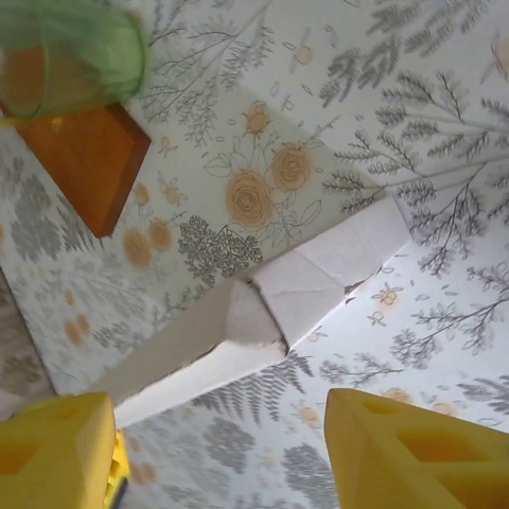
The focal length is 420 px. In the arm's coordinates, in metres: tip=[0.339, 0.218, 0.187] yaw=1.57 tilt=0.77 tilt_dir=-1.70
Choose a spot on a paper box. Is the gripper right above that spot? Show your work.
Paper box: pixel (244, 328)
Where the gripper would land: (448, 236)
Gap right in the picture ≈ -0.019 m
Gap up in the picture ≈ 0.001 m
Picture right, in the arm's axes = (cos(yaw), sin(yaw)) = (cos(1.57), sin(1.57)) = (0.001, 1.000)
Picture up, in the arm's axes = (-sin(yaw), cos(yaw)) = (-1.000, 0.001)
Move = gap right × picture right + gap up × picture up = -0.019 × (0.001, 1.000) + 0.001 × (-1.000, 0.001) = (-0.001, -0.019) m
Target = tip + move = (0.339, 0.218) + (-0.001, -0.019) = (0.338, 0.199) m
Length of the move = √((-0.001)² + (-0.019)²) = 0.019 m
Lined up (within 0.02 m)? 0.019 < 0.02, so yes
